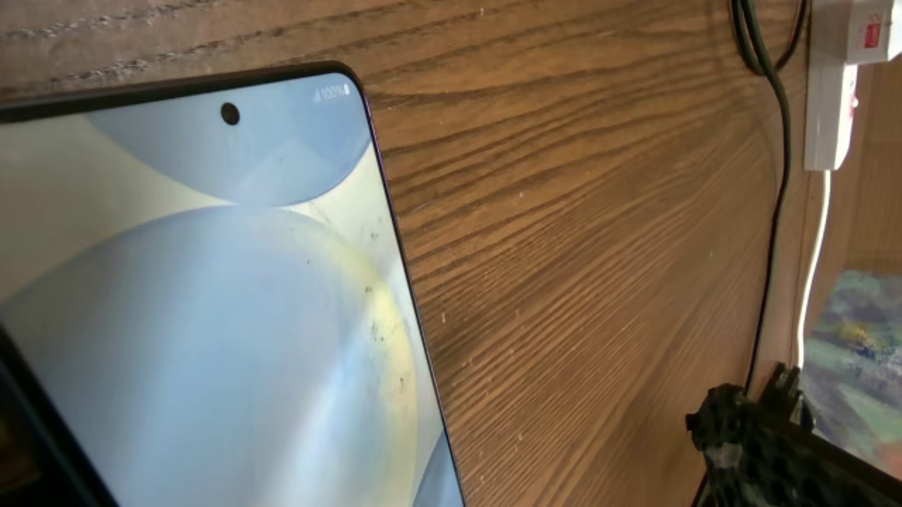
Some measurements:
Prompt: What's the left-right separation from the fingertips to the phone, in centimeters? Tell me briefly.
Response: 4.3 cm left, more or less.

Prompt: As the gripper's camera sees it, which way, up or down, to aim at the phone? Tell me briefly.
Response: It's up.

